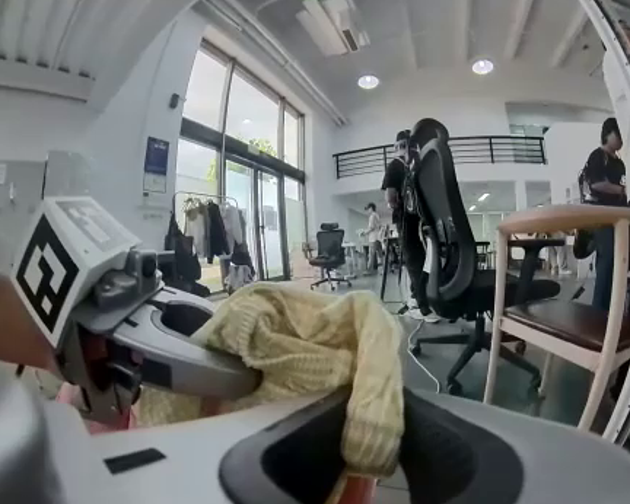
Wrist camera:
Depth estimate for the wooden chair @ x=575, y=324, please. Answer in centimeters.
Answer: roughly 27.0cm
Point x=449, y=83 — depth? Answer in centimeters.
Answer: roughly 475.5cm
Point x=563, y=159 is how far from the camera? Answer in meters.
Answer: roughly 2.824m
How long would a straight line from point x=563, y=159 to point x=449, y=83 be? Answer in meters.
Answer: roughly 3.724m
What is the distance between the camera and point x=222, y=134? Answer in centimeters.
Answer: roughly 375.4cm
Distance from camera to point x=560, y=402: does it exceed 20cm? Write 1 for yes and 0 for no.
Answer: 1
